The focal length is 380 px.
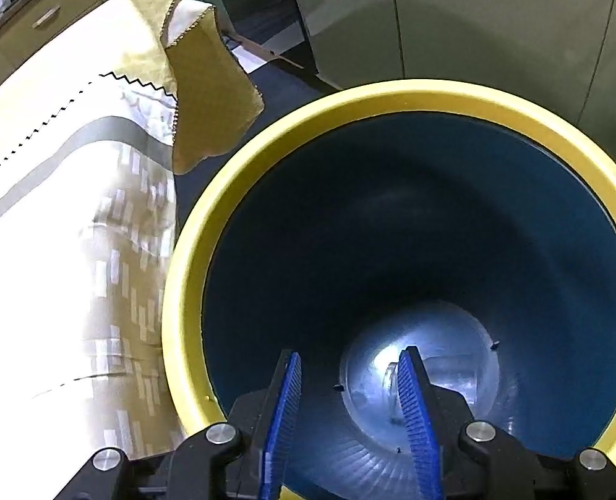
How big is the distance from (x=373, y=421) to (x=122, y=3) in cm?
39.2

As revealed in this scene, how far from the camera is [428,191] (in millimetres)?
225

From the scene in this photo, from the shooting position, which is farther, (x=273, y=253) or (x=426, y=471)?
(x=273, y=253)

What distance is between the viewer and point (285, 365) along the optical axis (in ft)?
0.351

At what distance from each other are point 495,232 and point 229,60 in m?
0.353

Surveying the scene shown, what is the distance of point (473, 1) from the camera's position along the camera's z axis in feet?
1.520

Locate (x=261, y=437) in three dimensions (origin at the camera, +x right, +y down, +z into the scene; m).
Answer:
(-0.011, 0.041, 0.077)

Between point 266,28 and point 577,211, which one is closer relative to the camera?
point 577,211

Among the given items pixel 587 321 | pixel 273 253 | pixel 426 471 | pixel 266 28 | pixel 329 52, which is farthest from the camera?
pixel 266 28

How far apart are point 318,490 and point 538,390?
13.2 centimetres

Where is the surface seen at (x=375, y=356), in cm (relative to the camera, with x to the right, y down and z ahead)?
(4.4, 7.1, 24.5)

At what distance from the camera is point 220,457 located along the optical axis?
0.069 meters

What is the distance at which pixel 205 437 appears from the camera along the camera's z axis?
74 mm

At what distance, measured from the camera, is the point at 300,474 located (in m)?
0.155

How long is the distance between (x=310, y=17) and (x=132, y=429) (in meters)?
1.074

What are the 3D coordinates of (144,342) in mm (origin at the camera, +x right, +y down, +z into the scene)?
(-69, 37, 146)

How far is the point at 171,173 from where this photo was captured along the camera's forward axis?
0.212 meters

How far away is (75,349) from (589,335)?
0.758 ft

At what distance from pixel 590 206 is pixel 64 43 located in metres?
0.426

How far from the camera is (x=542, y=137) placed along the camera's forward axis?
0.549ft

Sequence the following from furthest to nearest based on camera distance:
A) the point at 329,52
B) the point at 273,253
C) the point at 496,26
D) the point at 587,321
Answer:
1. the point at 329,52
2. the point at 496,26
3. the point at 273,253
4. the point at 587,321

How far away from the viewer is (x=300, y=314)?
0.760 ft

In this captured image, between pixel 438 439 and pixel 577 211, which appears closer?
pixel 438 439
